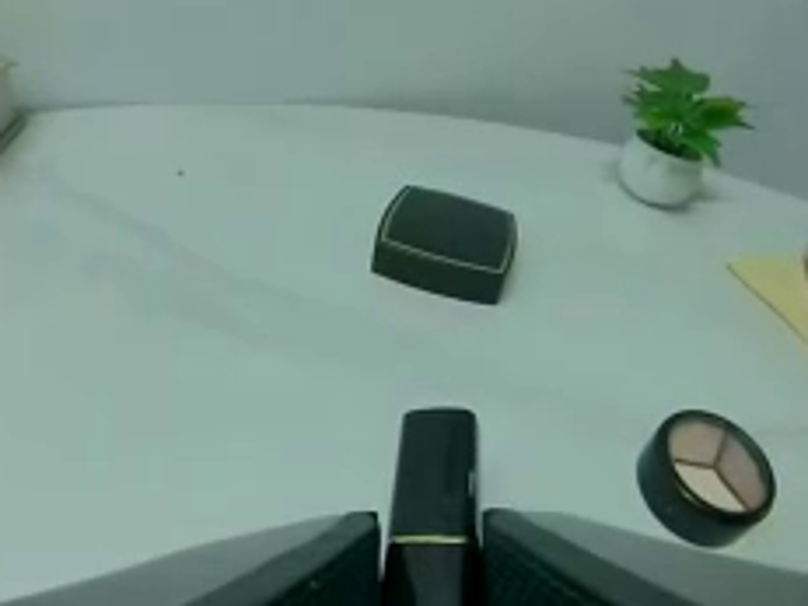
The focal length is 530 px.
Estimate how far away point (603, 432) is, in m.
0.198
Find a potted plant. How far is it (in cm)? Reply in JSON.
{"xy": [680, 120], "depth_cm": 33.5}
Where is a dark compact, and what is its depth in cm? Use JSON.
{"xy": [445, 246], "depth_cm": 24.8}
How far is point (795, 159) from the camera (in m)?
0.739
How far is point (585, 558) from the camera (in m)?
0.084
